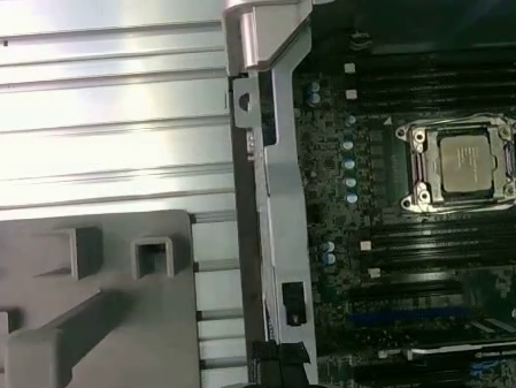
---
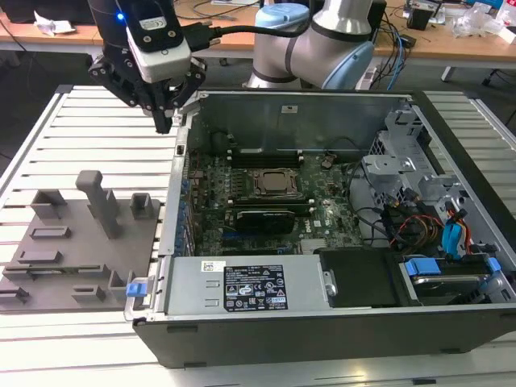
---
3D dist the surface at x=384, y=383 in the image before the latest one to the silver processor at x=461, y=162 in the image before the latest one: 182 millimetres.
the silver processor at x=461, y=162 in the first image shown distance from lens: 357 millimetres.
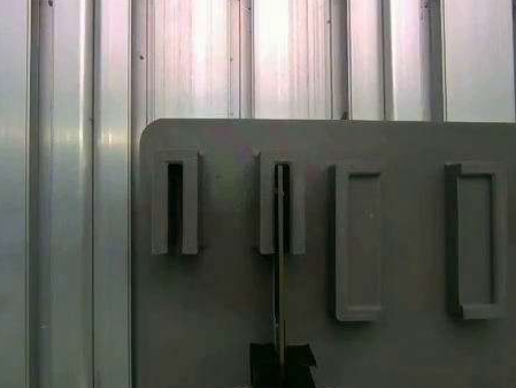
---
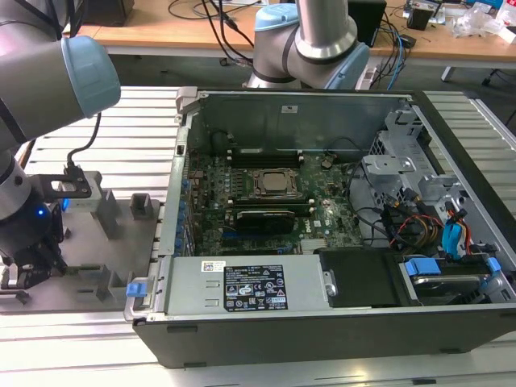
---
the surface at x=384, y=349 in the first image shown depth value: 299 millimetres.
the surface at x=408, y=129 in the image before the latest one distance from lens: 180 millimetres.
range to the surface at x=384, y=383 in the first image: 356 millimetres.
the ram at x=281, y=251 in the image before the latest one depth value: 156 millimetres.
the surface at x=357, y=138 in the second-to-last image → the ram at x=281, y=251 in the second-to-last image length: 56 millimetres.
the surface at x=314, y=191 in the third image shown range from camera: 174 millimetres.
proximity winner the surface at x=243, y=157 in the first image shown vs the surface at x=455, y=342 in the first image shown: The surface at x=455, y=342 in the first image shown.
